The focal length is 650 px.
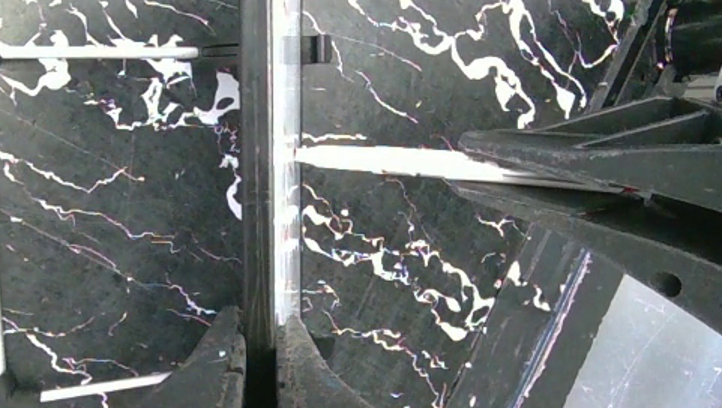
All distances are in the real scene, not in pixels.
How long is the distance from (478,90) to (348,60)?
0.100 meters

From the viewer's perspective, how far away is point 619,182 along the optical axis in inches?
8.51

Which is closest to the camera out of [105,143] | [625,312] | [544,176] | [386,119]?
[544,176]

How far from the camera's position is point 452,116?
0.410 meters

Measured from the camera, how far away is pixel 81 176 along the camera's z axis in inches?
10.87

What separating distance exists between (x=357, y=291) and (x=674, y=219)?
7.62 inches

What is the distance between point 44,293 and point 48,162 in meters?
0.058

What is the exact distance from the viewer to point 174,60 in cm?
29.8

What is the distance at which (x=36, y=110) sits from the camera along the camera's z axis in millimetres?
262

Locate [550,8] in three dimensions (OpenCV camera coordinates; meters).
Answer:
(0.121, -0.127, 0.453)

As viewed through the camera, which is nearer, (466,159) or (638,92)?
(466,159)

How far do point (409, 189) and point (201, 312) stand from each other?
14.7cm

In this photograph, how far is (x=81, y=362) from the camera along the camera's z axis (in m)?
0.284

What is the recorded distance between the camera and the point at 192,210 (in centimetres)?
31.1

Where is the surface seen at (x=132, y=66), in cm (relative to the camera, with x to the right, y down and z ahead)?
(-10.3, -6.2, 28.6)

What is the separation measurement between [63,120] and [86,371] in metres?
0.116

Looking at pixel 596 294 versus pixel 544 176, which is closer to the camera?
pixel 544 176

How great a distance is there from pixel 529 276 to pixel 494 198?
247 millimetres

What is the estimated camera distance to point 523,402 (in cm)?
48.9

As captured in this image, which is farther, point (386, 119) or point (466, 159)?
point (386, 119)

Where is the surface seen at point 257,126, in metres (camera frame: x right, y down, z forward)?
(-0.018, -0.013, 0.113)

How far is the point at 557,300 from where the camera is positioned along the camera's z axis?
1.636 ft

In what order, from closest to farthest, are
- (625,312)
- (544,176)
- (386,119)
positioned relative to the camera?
(544,176) < (386,119) < (625,312)
